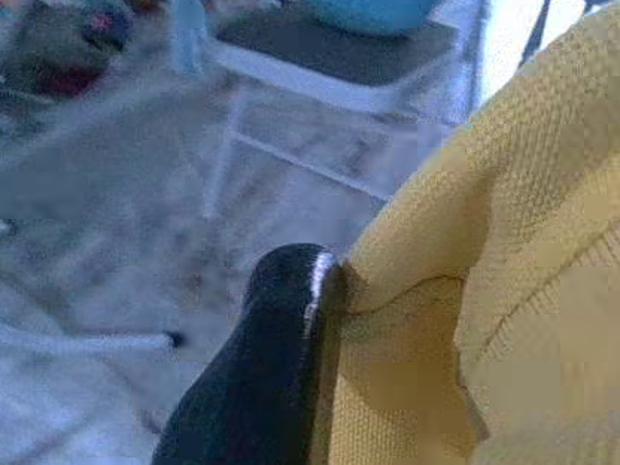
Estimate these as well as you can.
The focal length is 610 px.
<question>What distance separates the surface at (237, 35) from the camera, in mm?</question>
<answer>roughly 974 millimetres</answer>
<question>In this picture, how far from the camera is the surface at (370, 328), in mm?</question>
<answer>roughly 98 millimetres</answer>
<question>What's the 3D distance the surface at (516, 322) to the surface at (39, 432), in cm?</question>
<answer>roughly 95.6 centimetres</answer>
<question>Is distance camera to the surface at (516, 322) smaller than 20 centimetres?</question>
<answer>yes</answer>
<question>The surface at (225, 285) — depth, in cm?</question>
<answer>roughly 109.2 centimetres</answer>
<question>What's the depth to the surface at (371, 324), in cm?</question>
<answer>roughly 9.7 centimetres</answer>
